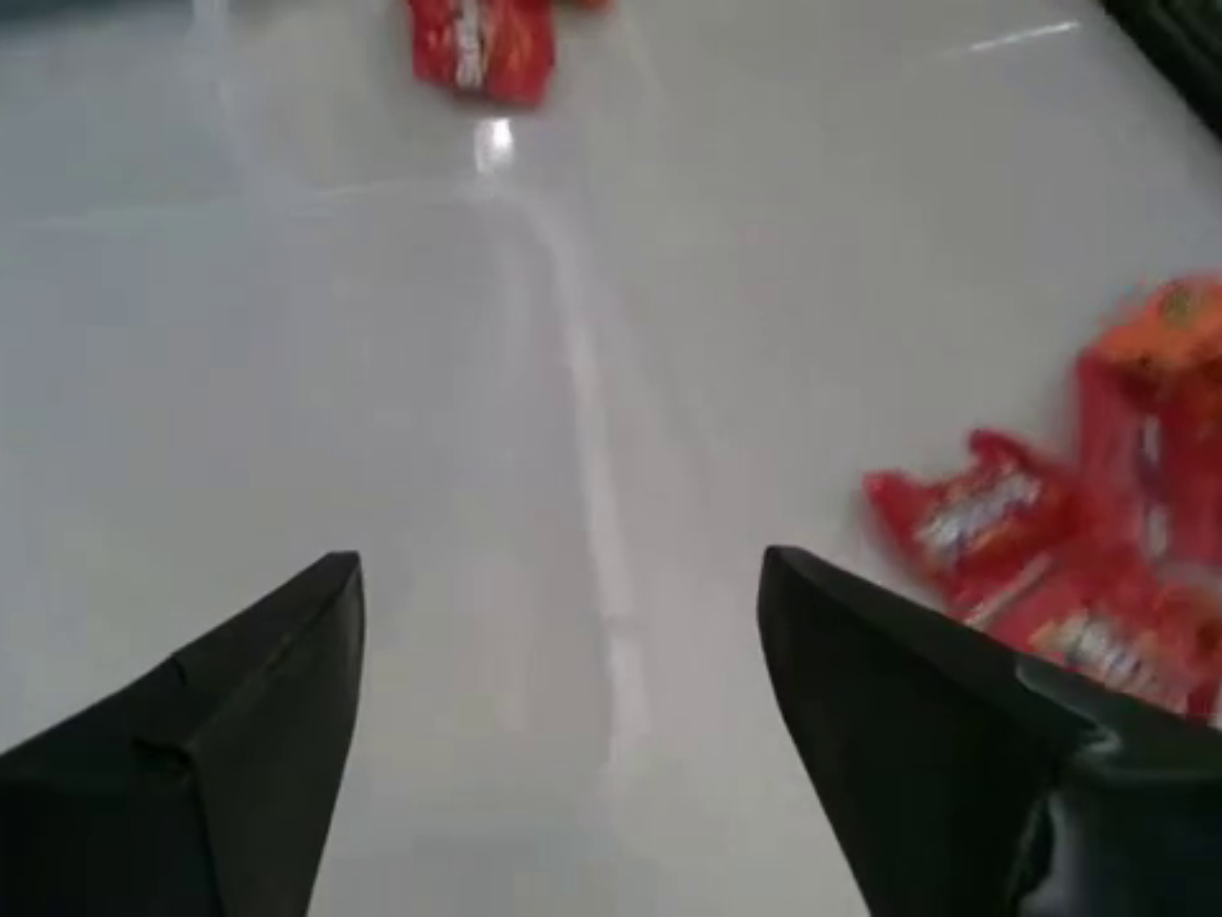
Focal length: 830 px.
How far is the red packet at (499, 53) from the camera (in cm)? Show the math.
True size ≈ 8.1 cm
Opposite edges: (413, 53), (553, 53)
Apparent size = 553 - 413 = 140 px
Depth = focal length · true size / apparent size = 830 · 8.1 / 140 = 48.0 cm
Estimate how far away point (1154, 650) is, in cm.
29.6
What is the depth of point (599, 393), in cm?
38.4
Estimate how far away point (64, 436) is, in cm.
39.1
